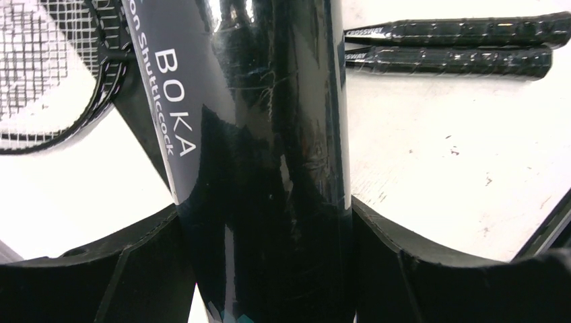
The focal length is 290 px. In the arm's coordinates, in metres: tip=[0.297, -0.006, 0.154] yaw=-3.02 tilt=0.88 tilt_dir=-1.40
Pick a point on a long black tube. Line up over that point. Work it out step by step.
Long black tube: pixel (240, 57)
Spot straight below the gripper: (273, 198)
Error right in the picture ~ 0.000 m
Error up in the picture ~ 0.045 m
Picture right, in the arm's axes = (cos(yaw), sin(yaw)) = (cos(-3.02), sin(-3.02)) = (-0.993, -0.121)
Picture up, in the arm's axes = (-sin(yaw), cos(yaw)) = (0.121, -0.993)
Move = error right * picture right + error up * picture up = 0.000 * (-0.993, -0.121) + 0.045 * (0.121, -0.993) = (0.005, -0.045) m
Goal = tip + move = (0.297, -0.006) + (0.005, -0.045) = (0.302, -0.051) m
Length of the move = sqrt(0.005**2 + (-0.045)**2) = 0.045 m
Lined up before the move (within 0.02 m)? 0.045 >= 0.02, so no
